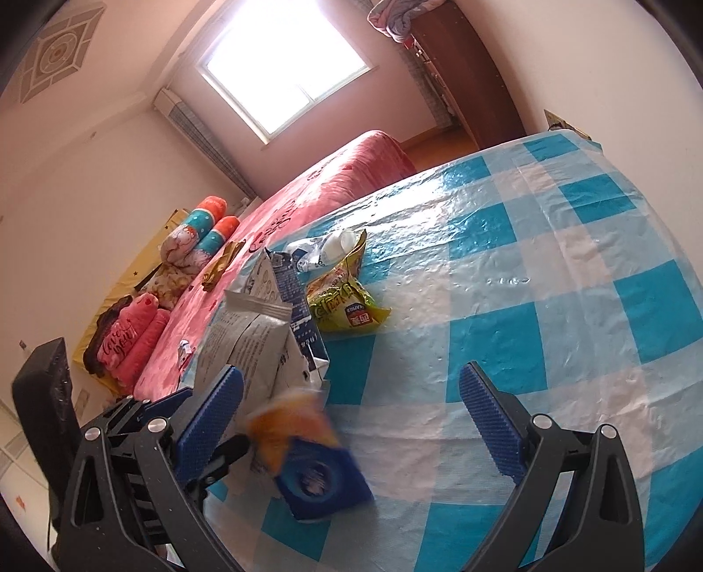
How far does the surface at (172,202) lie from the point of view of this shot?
~234.3 cm.

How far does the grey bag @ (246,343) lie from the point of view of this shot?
~16.7 cm.

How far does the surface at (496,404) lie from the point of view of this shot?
~7.7 cm.

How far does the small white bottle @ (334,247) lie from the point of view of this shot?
~28.5 cm.

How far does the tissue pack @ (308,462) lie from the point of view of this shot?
~12.5 cm.

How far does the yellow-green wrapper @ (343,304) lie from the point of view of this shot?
~19.2 cm.

